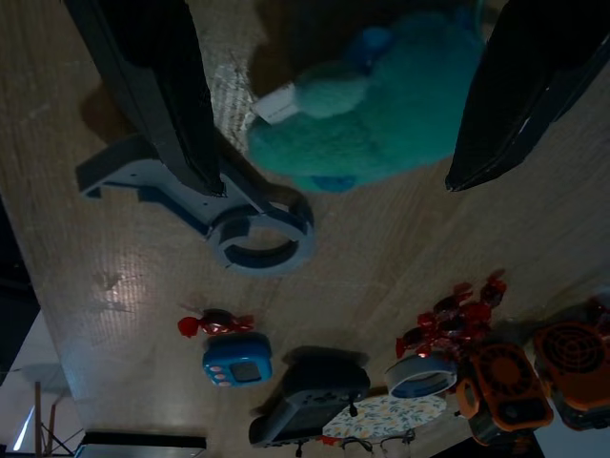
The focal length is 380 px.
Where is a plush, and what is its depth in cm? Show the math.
Pixel: (377, 116)
Opposite edges: (348, 49), (393, 174)
Size in the image = sqrt((393 - 348)^2 + (174 - 49)^2) = 133 px
True size: about 5.6 cm
Depth = focal length * true size / size in the image = 380 * 5.6 / 133 = 16.0 cm
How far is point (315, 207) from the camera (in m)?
0.233
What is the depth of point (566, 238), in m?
0.285
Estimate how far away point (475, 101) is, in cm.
9.3
